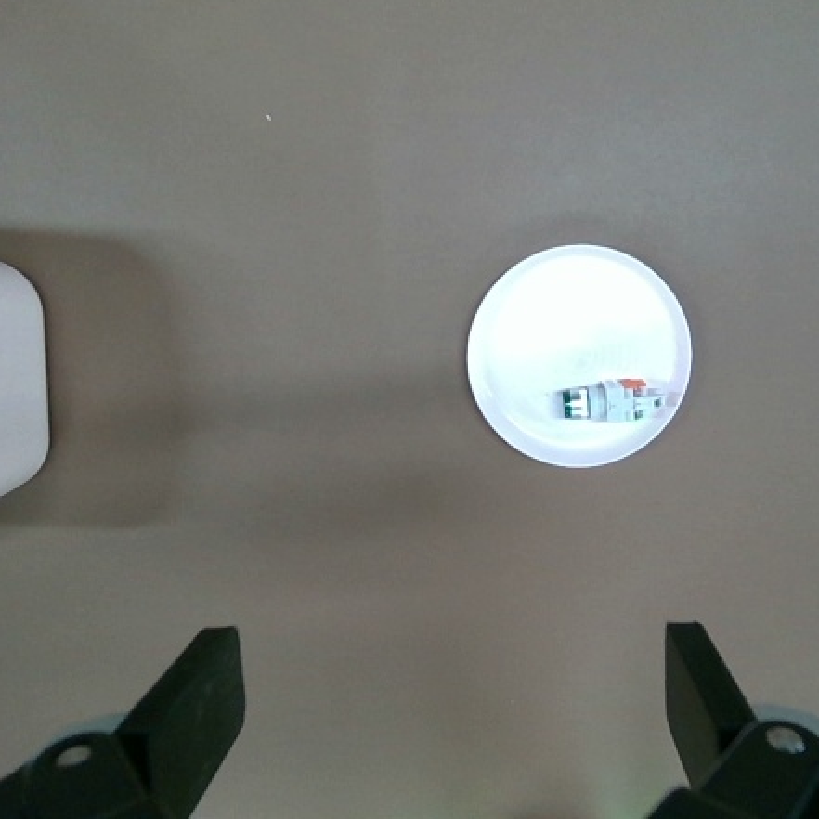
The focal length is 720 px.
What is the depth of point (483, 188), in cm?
59.0
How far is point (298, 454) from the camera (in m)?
0.625
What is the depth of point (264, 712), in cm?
66.1
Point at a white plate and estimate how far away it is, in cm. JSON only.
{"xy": [578, 316], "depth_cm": 60.0}
